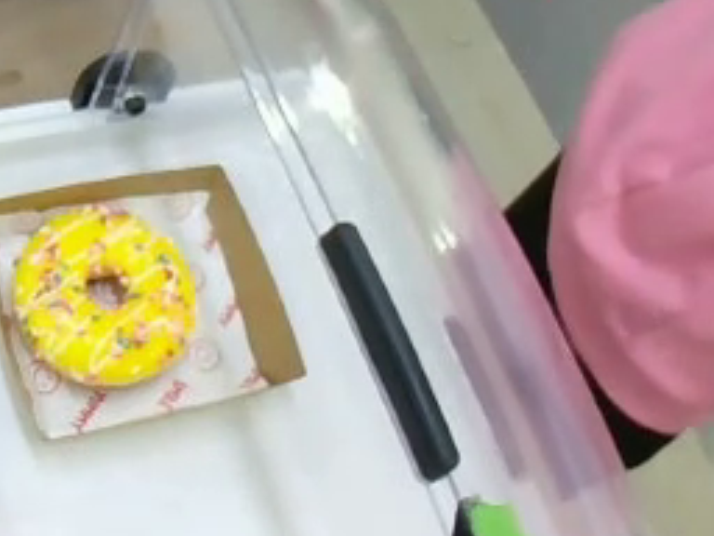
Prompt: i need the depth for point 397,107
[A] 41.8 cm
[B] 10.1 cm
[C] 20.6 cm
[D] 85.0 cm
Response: [A]

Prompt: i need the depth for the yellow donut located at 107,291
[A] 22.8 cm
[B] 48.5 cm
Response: [B]

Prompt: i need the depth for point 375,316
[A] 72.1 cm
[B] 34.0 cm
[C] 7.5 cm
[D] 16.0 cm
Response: [B]

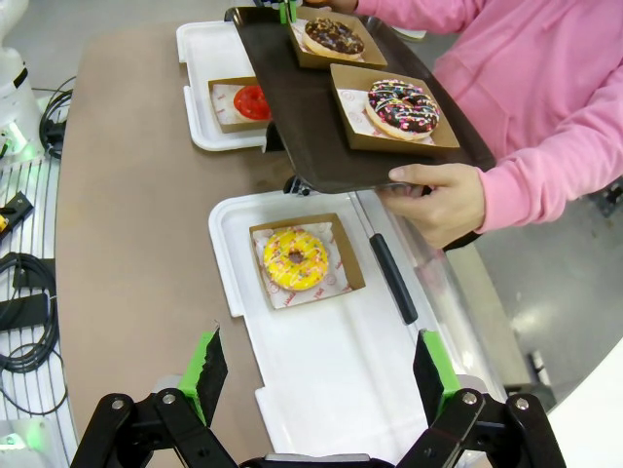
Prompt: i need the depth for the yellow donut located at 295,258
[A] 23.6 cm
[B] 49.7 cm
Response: [B]

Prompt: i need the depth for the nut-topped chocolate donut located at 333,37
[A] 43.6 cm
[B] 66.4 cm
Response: [A]

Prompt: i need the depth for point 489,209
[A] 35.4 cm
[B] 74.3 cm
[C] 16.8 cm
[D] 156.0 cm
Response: [A]

